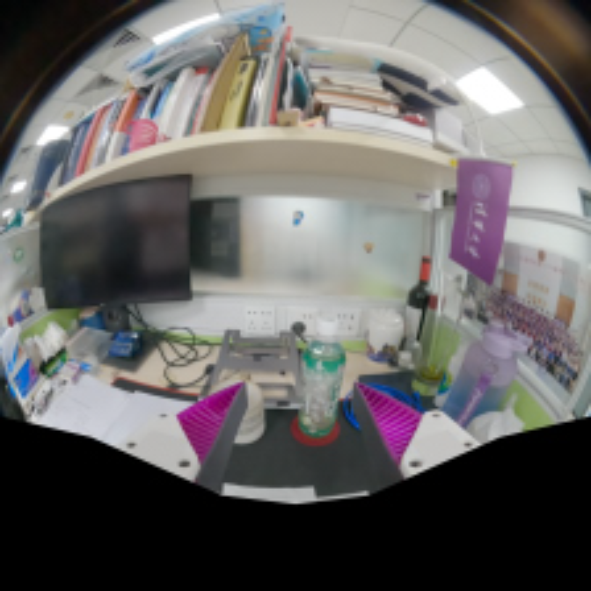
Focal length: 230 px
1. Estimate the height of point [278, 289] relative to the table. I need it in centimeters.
It's 15.8 cm up.
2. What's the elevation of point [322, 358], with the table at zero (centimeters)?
Its height is 17.5 cm.
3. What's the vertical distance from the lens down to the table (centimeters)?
It's 33.5 cm up.
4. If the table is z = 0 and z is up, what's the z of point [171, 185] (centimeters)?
Its height is 43.8 cm.
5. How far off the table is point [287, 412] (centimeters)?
Its height is 0.0 cm.
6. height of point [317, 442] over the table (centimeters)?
It's 0.0 cm up.
